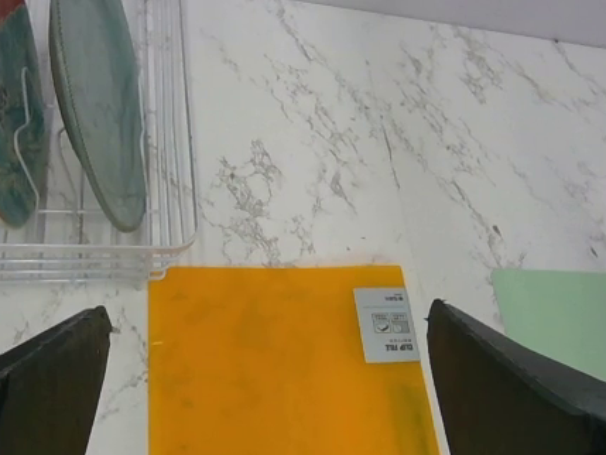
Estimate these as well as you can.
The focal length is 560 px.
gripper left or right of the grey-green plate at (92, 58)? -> Right
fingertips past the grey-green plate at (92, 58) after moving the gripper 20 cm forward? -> No
